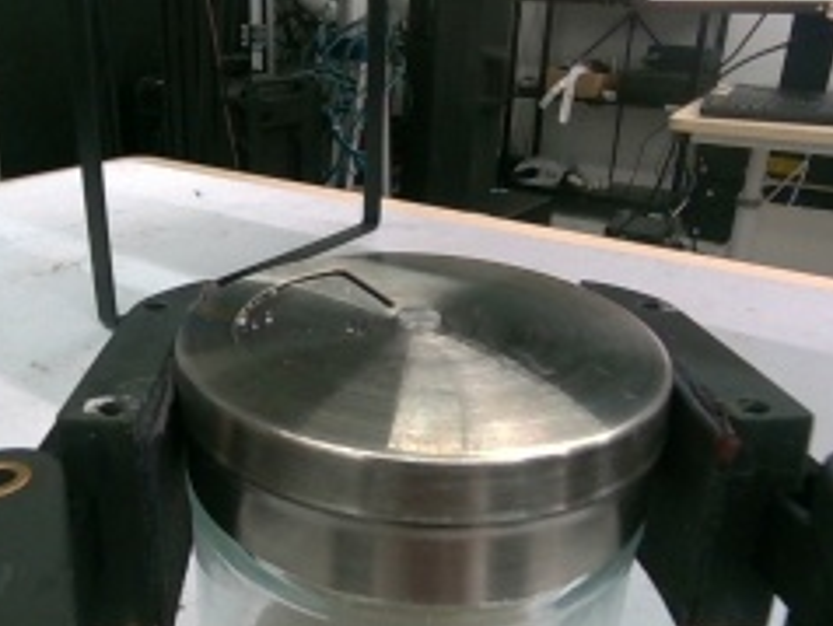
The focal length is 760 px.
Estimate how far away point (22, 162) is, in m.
1.93
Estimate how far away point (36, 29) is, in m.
1.89
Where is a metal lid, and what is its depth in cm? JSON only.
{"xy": [425, 393], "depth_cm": 7.2}
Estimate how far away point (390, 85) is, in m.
2.44
